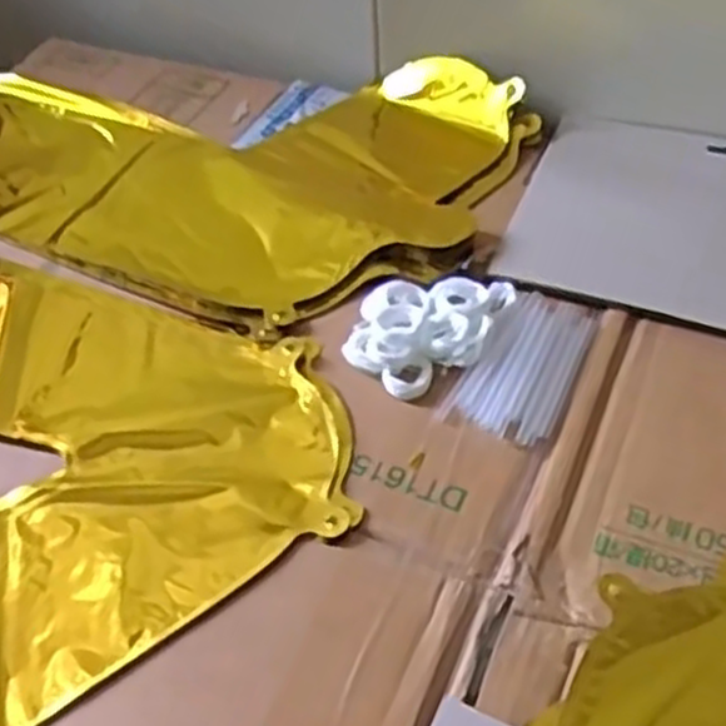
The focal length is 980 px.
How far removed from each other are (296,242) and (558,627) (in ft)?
0.869

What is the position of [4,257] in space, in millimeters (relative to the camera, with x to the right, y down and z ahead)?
(-215, -63, 576)

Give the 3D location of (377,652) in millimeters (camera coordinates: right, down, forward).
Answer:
(6, 117, 394)

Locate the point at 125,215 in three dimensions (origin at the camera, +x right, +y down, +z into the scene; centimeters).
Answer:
(-14.4, -8.9, 58.8)

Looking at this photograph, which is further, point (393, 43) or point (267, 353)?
point (393, 43)

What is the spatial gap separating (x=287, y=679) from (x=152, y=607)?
0.220 feet

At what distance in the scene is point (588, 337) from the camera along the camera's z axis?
1.666 ft

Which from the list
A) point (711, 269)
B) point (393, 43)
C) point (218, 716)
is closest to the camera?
point (218, 716)

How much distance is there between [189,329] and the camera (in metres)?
0.526

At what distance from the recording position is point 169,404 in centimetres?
48.3

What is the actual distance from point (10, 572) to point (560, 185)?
381 millimetres

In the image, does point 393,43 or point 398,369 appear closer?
point 398,369

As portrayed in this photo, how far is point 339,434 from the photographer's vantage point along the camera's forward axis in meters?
0.468

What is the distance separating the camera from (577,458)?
458 mm

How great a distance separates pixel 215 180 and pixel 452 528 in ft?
0.925

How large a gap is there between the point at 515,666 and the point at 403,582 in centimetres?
5.7

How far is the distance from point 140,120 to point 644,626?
467 mm

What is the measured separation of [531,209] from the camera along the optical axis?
0.582m

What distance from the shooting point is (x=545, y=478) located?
1.479 ft

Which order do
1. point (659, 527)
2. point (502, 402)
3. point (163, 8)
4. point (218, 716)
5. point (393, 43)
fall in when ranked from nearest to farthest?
point (218, 716) → point (659, 527) → point (502, 402) → point (393, 43) → point (163, 8)

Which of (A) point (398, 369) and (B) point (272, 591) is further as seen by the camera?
(A) point (398, 369)

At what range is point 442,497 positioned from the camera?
1.467 ft

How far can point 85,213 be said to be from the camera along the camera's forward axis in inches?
23.48
